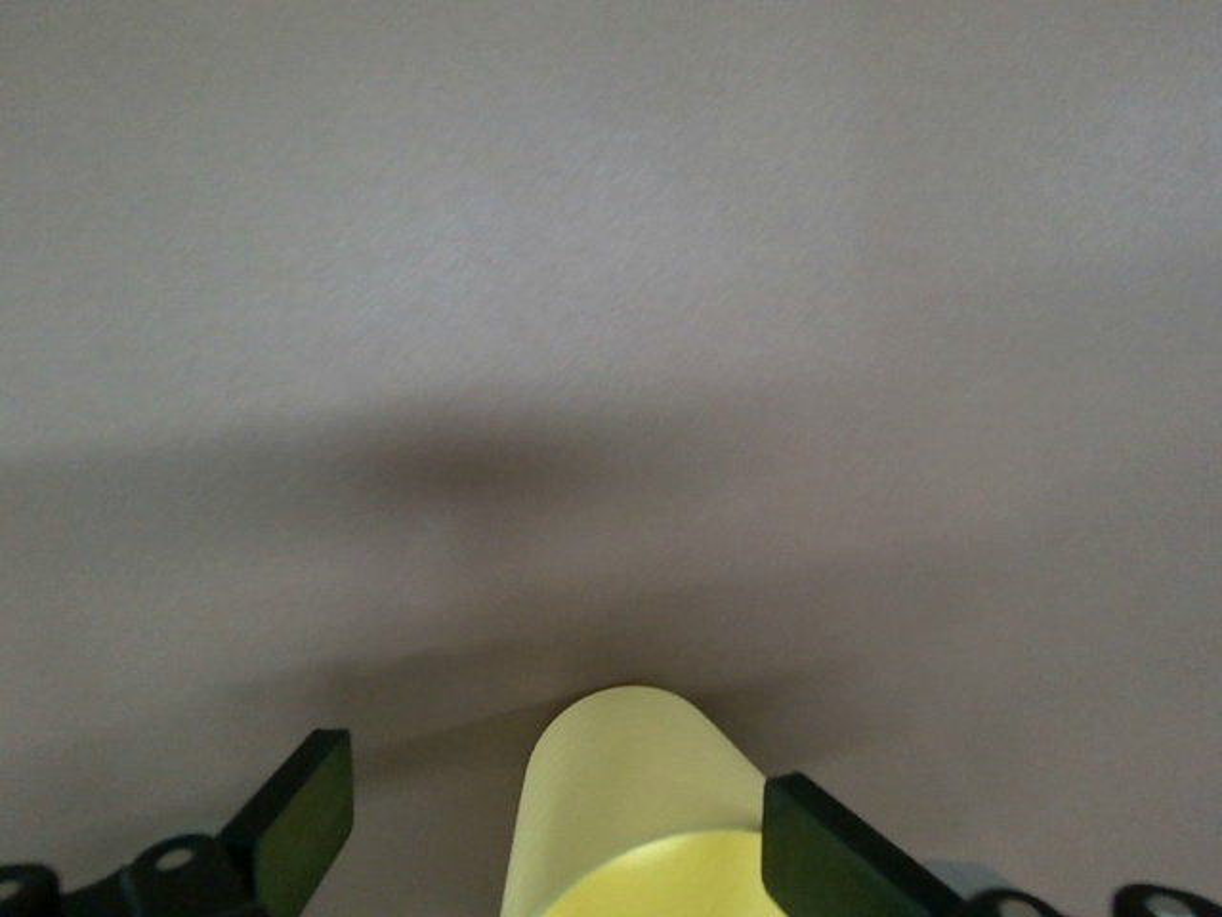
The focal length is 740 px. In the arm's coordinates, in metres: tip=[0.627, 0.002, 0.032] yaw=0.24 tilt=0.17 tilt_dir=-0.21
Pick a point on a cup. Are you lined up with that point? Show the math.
Cup: pixel (631, 803)
Spot straight below the gripper: (570, 746)
Gap right in the picture ≈ 0.009 m
Gap up in the picture ≈ 0.002 m
Picture right, in the arm's axes = (cos(yaw), sin(yaw)) = (cos(0.24), sin(0.24)) = (0.971, 0.238)
Picture up, in the arm's axes = (-sin(yaw), cos(yaw)) = (-0.238, 0.971)
Move = gap right · picture right + gap up · picture up = 0.009 · (0.971, 0.238) + 0.002 · (-0.238, 0.971) = (0.008, 0.004) m
Target = tip + move = (0.627, 0.002) + (0.008, 0.004) = (0.635, 0.006) m
Length of the move = √(0.008² + 0.004²) = 0.009 m
Lined up (within 0.02 m)? 0.009 < 0.02, so yes
